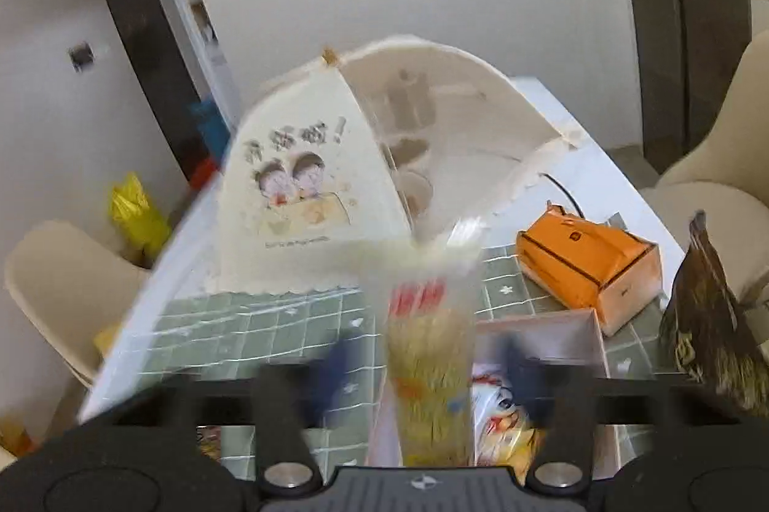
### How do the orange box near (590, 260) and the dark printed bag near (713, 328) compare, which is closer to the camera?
The dark printed bag

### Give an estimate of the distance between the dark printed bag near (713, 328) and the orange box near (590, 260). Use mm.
Around 165 mm

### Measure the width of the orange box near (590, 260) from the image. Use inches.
Around 3.8 in

